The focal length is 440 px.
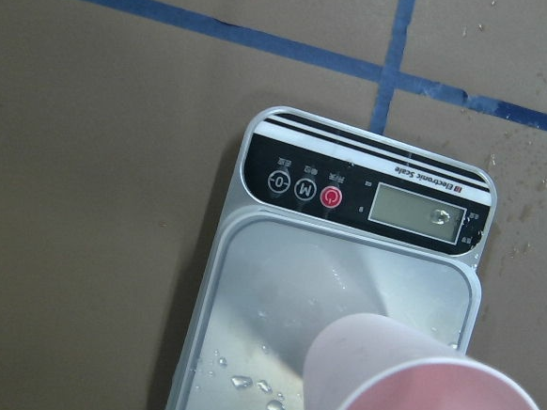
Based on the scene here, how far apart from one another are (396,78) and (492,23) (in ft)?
0.224

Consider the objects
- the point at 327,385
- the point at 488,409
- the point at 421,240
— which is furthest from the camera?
the point at 421,240

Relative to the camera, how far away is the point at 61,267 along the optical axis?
0.235m

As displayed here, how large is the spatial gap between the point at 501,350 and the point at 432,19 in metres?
0.209

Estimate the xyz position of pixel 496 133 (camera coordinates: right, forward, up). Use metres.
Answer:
(0.136, 0.264, 0.044)

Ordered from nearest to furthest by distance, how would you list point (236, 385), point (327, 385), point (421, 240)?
point (327, 385), point (236, 385), point (421, 240)

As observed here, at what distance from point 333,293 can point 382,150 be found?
0.265 ft

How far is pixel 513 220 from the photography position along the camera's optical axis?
0.888 feet

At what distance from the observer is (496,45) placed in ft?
0.849

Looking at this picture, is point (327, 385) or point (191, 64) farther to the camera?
point (191, 64)

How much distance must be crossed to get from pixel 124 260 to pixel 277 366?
10.0 cm

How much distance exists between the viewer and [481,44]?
258 millimetres

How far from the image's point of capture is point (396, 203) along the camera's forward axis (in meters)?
0.239

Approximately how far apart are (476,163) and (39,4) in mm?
257

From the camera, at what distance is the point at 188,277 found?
24.5cm

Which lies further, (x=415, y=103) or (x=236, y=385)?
(x=415, y=103)

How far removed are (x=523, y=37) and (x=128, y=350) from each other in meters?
0.294

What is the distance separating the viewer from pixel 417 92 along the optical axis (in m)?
0.255

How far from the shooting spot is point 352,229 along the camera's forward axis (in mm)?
235

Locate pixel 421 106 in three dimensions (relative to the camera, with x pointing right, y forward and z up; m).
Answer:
(0.087, 0.256, 0.058)

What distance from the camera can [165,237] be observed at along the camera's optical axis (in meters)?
0.241

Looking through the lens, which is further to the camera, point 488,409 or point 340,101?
point 340,101

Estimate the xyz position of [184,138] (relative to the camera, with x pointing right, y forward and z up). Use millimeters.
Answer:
(-48, 238, 36)
